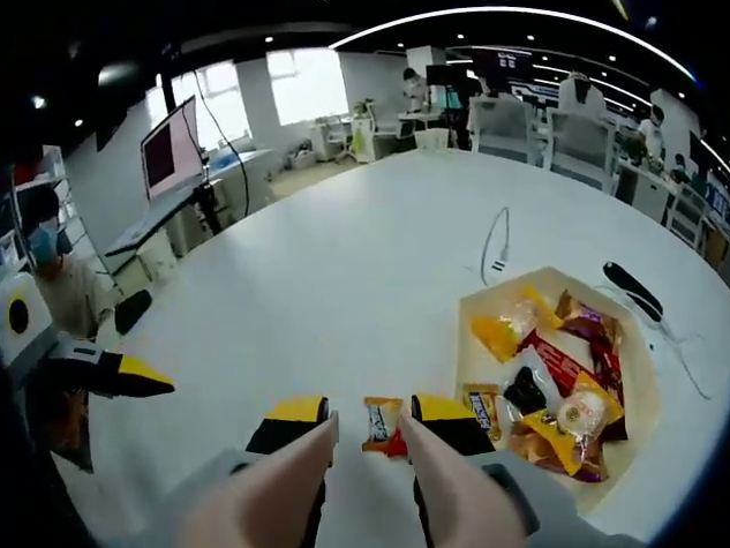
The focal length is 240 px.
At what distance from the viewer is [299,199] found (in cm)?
52.5

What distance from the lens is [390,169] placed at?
610mm

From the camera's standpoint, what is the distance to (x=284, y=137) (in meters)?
4.067

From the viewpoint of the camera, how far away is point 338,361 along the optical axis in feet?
0.635

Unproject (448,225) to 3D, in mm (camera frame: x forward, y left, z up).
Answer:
(337, -121, 71)

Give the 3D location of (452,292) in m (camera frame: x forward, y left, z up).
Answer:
(0.235, -0.088, -0.018)

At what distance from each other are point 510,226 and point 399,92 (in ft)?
21.189

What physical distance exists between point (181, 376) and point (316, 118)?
499.4cm

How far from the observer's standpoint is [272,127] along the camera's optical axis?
382.0 cm

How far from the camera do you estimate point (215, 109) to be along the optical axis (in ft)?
9.623

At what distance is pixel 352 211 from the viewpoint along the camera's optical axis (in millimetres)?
416

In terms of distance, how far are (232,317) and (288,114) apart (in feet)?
16.454

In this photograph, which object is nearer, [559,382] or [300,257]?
[559,382]

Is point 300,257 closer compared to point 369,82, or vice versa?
point 300,257

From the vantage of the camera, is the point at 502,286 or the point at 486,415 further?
the point at 502,286

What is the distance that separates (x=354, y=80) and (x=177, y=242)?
198.78 inches

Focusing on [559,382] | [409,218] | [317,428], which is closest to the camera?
[317,428]

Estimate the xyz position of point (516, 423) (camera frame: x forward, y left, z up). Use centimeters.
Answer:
(11.6, -10.0, -9.8)

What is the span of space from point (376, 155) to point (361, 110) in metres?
0.792

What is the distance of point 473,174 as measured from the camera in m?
0.517

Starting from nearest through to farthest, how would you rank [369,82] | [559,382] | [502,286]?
[559,382] < [502,286] < [369,82]

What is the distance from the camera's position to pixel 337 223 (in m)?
0.391

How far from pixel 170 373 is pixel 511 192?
638mm
